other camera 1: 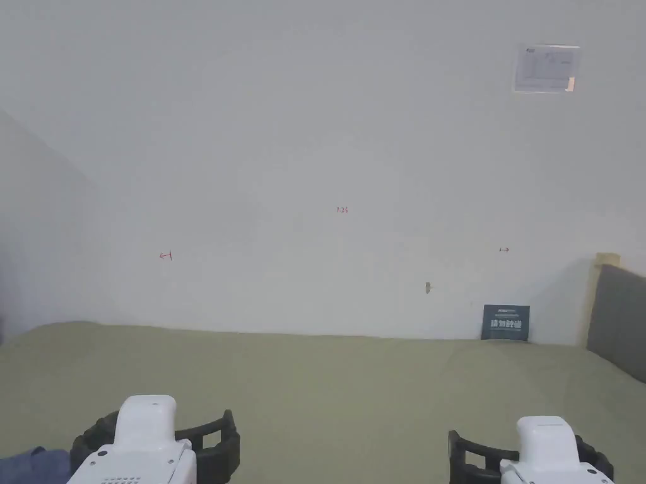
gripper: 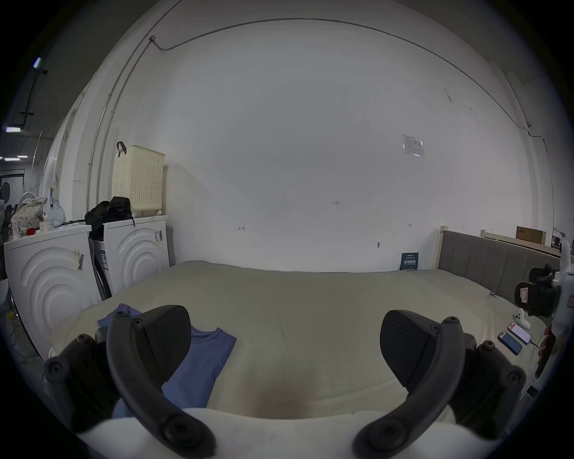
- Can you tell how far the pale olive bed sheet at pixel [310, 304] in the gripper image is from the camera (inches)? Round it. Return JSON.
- {"answer_in": 26}
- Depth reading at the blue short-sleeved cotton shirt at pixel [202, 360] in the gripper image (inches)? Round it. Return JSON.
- {"answer_in": 13}
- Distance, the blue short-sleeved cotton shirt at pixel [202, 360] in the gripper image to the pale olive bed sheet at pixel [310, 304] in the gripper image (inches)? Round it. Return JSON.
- {"answer_in": 19}
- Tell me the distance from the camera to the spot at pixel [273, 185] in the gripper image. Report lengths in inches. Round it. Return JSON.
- {"answer_in": 43}
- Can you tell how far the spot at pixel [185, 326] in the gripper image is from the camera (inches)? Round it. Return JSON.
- {"answer_in": 3}
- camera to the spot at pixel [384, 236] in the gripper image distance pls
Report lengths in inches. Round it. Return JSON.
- {"answer_in": 43}
